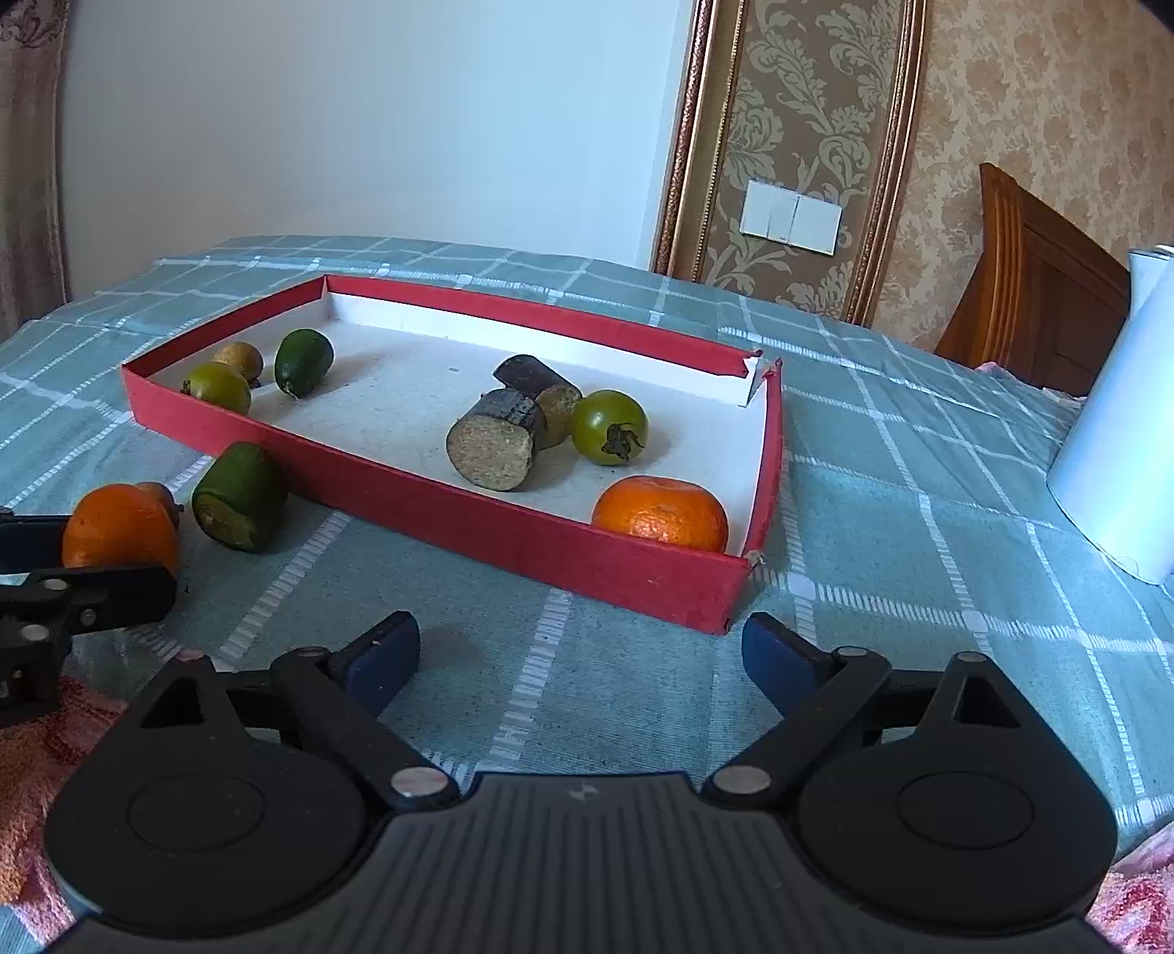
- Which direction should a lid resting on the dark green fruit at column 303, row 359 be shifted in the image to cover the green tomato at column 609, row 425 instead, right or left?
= right
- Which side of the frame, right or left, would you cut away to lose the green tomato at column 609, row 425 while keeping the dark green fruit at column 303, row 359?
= right
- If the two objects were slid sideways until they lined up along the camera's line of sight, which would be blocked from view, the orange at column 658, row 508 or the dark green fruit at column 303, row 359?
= the dark green fruit
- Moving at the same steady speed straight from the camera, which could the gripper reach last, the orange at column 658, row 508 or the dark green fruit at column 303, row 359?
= the dark green fruit
